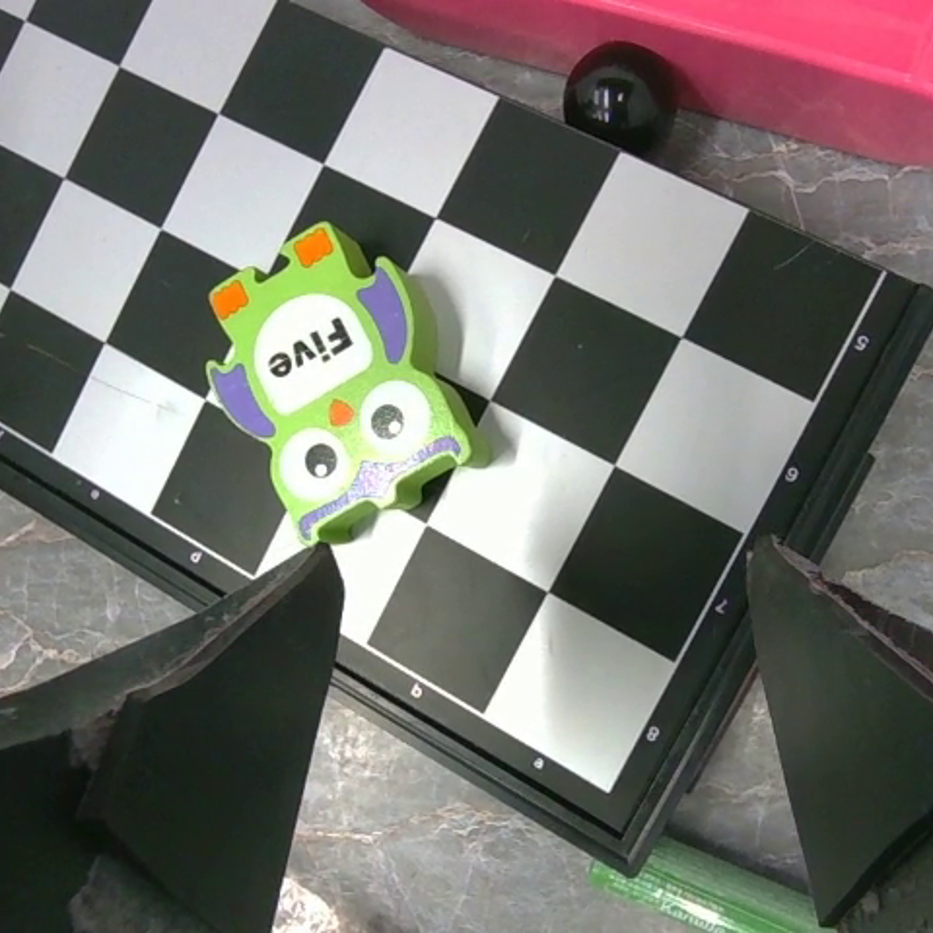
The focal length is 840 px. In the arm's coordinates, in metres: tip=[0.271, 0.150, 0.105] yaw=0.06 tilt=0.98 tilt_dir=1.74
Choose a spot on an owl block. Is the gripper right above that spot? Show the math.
Owl block: pixel (329, 389)
Spot straight below the gripper: (586, 556)
Error right in the image ≈ -0.059 m
Error up in the image ≈ 0.040 m
Image right, in the arm's axes = (cos(yaw), sin(yaw)) = (cos(0.06), sin(0.06)) = (0.998, 0.060)
Image up, in the arm's axes = (-sin(yaw), cos(yaw)) = (-0.060, 0.998)
Move = error right · image right + error up · image up = -0.059 · (0.998, 0.060) + 0.040 · (-0.060, 0.998) = (-0.061, 0.036) m
Target = tip + move = (0.271, 0.150) + (-0.061, 0.036) = (0.210, 0.186) m
Length of the move = √((-0.061)² + 0.036²) = 0.071 m
Lined up (within 0.02 m)? 0.071 ≥ 0.02, so no
